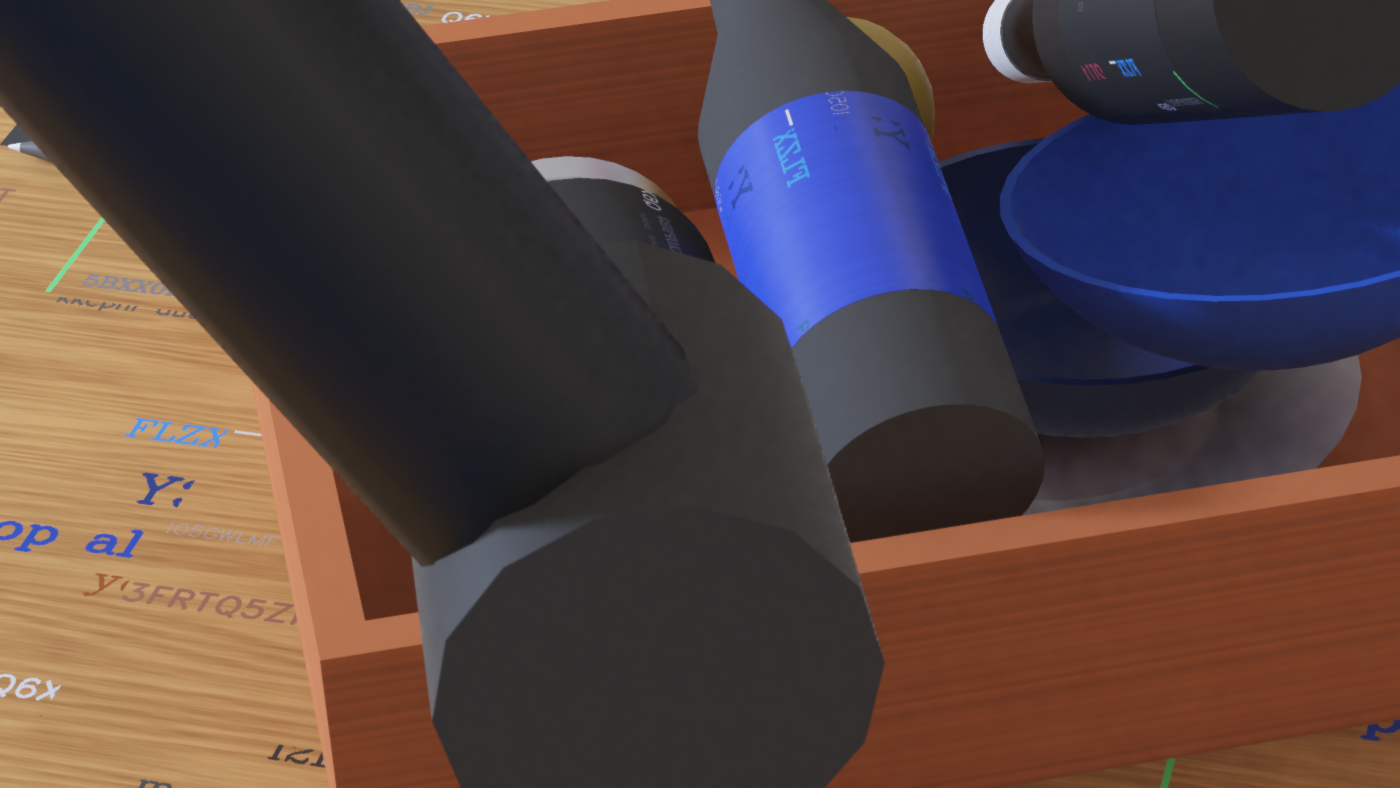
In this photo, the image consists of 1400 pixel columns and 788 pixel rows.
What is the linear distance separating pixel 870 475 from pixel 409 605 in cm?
15.6

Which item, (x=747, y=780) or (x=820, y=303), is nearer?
(x=747, y=780)

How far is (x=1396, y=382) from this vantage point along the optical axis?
105.6cm

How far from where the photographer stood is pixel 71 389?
1.087m

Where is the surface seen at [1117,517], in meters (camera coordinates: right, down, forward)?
(0.102, 0.030, 0.888)

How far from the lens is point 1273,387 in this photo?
3.407ft

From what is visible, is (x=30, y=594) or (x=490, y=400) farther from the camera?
(x=30, y=594)

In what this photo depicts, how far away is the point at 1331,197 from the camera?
1038 millimetres

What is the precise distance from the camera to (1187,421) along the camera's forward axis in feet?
3.403

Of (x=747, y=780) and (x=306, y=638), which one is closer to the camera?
(x=747, y=780)

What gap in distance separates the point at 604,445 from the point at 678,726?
0.182 feet

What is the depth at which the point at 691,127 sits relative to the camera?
3.717 feet

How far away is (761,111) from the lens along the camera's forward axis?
963mm

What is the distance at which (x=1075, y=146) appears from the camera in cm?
103.4

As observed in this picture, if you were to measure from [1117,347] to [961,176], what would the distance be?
0.071 m

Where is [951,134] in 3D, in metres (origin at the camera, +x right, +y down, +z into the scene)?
(0.080, -0.082, 1.154)

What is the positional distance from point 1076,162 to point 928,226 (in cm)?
11.5
